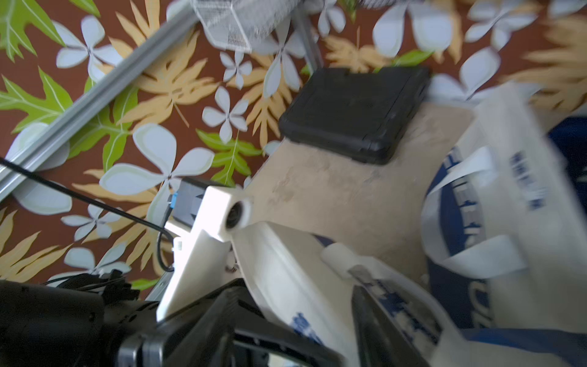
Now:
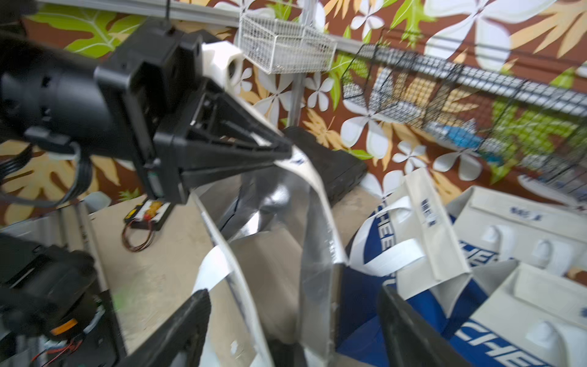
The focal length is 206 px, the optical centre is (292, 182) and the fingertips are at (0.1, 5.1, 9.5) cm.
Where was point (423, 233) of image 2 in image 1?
[520, 220]
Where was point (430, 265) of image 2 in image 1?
[535, 283]
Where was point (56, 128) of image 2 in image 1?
out of view
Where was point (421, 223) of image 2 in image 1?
[515, 199]
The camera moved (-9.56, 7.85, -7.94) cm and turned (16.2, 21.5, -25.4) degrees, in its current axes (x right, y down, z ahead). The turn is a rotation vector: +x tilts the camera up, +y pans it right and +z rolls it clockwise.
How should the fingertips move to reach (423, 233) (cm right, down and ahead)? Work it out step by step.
Match in image 1: (520, 220)
Lens distortion: small
With the camera's turn undone = (520, 220) rotated by (-16.2, -21.5, 25.4) degrees = (373, 336)
Shift in y = 336 − 233 = 103 px
Pixels from centre = 336 − 182 = 154 px
Depth = (focal length × move down − pixels from centre × move ahead) ÷ shift = (206 × 7.85 − 154 × (-7.94)) ÷ 103 = (1617.1 − (-1222.76)) ÷ 103 = 2839.86 ÷ 103 = 27.6 cm
Right of the camera ≈ 17.6 cm
Down from the camera ≈ 6.3 cm
Offset = (right, down, depth) − fingertips = (17.6, 6.3, 27.6) − (0.1, 5.1, 9.5) = (17.5, 1.2, 18.1) cm
If I closed now, would that point be between the fingertips? no
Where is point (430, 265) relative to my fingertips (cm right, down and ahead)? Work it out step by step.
Match in image 1: (535, 283)
Lens distortion: small
With the camera's turn undone = (535, 283) rotated by (-16.2, -21.5, 25.4) degrees = (369, 405)
Shift in y = 405 − 265 = 140 px
Pixels from centre = 405 − 182 = 223 px
Depth = (focal length × move down − pixels from centre × move ahead) ÷ shift = (206 × 7.85 − 223 × (-7.94)) ÷ 140 = (1617.1 − (-1770.62)) ÷ 140 = 3387.72 ÷ 140 = 24.2 cm
Right of the camera ≈ 16.2 cm
Down from the camera ≈ 9.0 cm
Offset = (right, down, depth) − fingertips = (16.2, 9.0, 24.2) − (0.1, 5.1, 9.5) = (16.1, 3.9, 14.7) cm
If I closed now, would that point be between the fingertips? no
